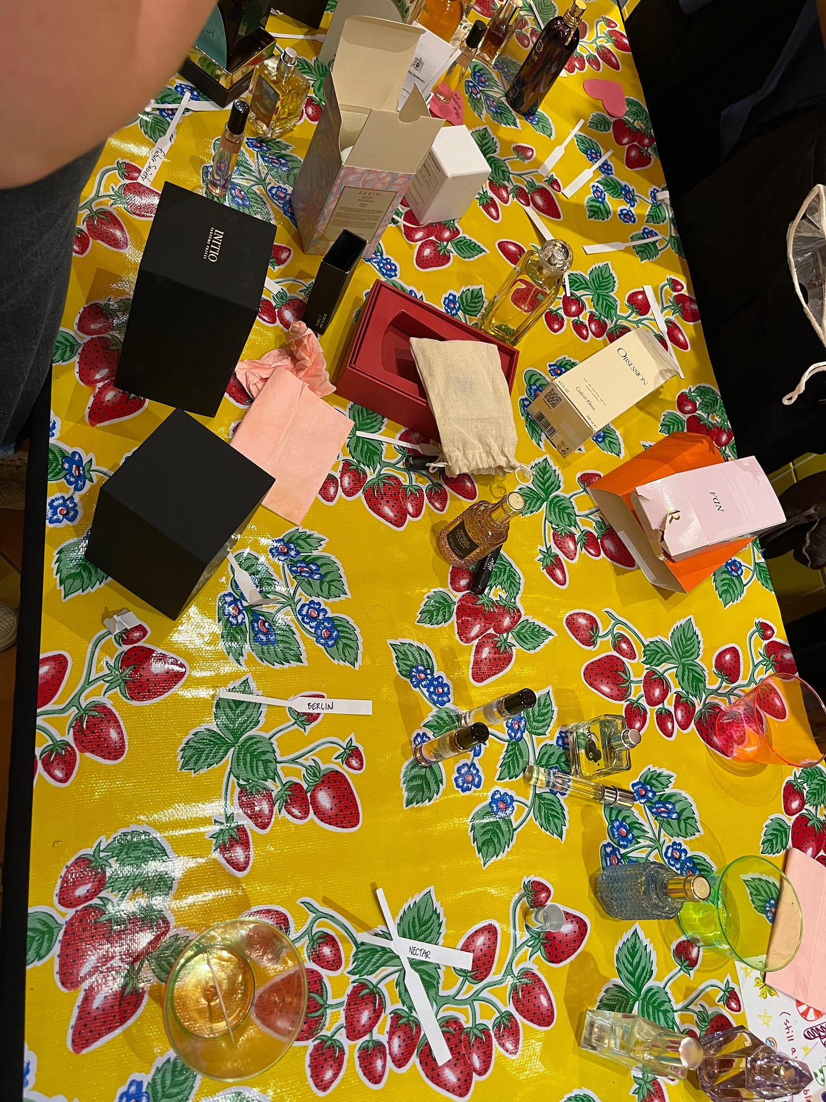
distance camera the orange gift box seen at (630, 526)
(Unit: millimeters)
799 mm
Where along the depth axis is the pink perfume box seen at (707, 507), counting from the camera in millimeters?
786 mm
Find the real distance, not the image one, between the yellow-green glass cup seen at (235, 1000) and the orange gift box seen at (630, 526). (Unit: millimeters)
445 mm
